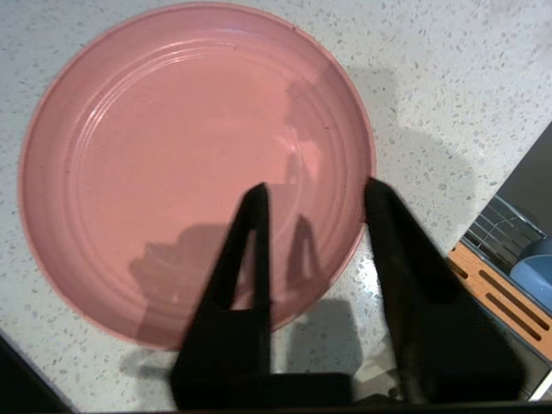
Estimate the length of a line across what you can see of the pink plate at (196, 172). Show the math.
True size ~ 19.7 cm
Edges: (20, 209), (371, 136)
Apparent size = sqrt((371 - 20)**2 + (209 - 136)**2) = 359 px
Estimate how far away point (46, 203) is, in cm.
21.5
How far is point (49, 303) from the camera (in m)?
0.24
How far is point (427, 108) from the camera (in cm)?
23.2
